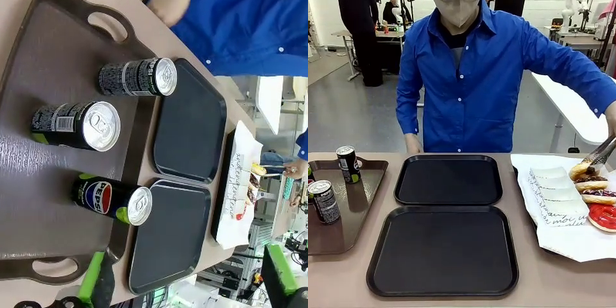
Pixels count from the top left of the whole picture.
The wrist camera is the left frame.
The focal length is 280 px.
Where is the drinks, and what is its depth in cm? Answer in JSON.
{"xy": [79, 124], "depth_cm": 26.0}
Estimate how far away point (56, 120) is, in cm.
28.3
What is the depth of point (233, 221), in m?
0.968
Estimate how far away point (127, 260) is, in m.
0.532
